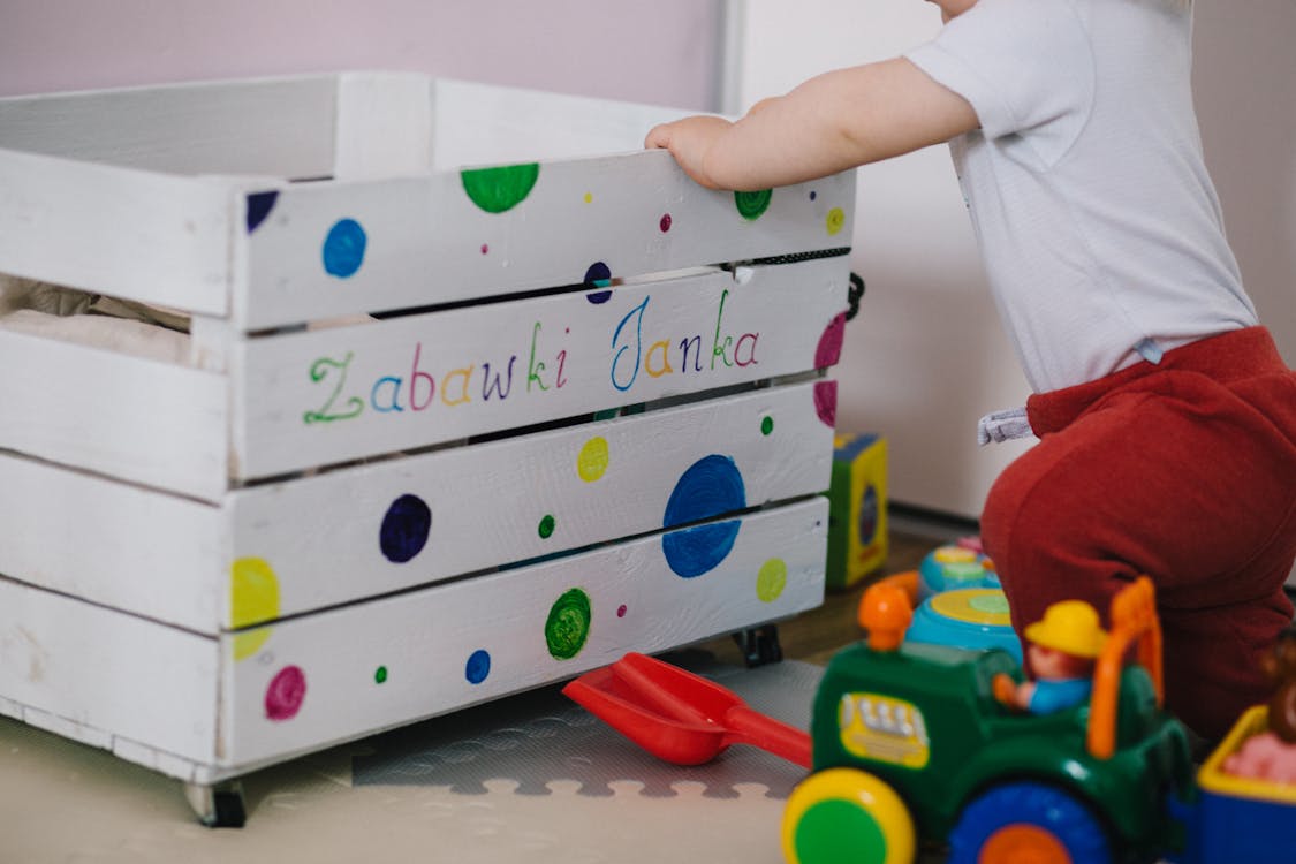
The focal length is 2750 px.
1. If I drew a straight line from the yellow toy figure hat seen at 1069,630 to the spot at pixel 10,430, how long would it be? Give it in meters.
Somewhere around 0.69 metres.
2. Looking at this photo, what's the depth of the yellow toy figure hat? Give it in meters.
Estimated at 1.58 metres.
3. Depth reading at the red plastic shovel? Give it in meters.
The camera is 1.88 metres from the red plastic shovel.
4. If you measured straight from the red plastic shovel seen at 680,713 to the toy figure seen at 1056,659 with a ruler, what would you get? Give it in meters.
I'd say 0.36 metres.
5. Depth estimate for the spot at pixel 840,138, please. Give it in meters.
I'd say 1.83 metres.
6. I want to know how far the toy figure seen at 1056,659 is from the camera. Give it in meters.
Maybe 1.60 metres.
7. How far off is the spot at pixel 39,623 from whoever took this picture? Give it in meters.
Depth: 1.78 metres.
